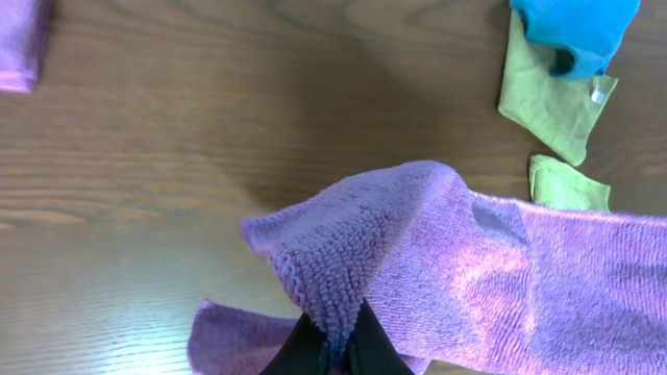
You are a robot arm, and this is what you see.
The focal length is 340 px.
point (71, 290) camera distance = 33.5 cm
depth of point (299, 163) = 41.0 cm
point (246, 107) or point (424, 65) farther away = point (424, 65)
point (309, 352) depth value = 6.1 cm
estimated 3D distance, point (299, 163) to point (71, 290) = 26.9 cm
